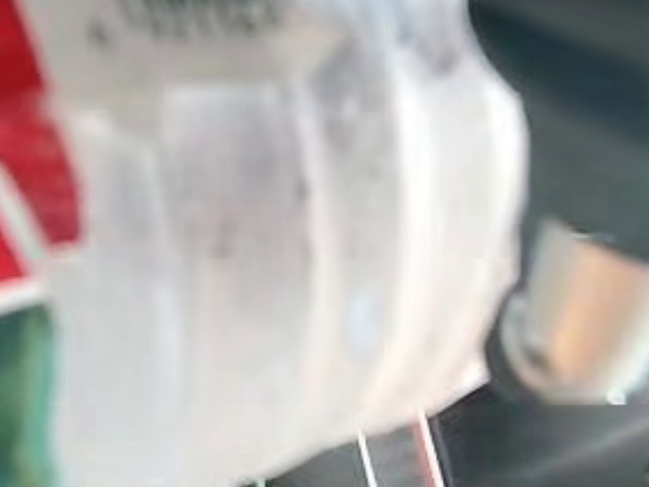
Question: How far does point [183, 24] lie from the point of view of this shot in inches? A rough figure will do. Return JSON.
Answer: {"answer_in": 3}

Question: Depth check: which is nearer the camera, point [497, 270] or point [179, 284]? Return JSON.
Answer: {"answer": "point [179, 284]"}

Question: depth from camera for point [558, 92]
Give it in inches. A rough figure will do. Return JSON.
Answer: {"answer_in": 3}

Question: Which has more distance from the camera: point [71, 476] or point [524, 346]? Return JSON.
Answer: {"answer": "point [524, 346]"}

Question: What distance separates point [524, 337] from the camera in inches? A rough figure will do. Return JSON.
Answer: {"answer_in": 4}

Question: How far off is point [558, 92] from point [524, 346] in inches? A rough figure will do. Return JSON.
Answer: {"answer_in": 2}

